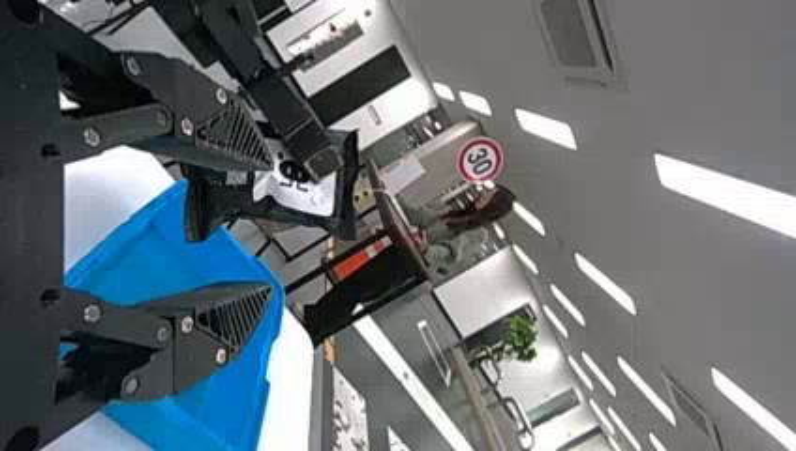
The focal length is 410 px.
The real-world width of the round red-rimmed sign is close to 0.42 meters.
From where the picture was taken, the round red-rimmed sign is about 4.00 meters away.
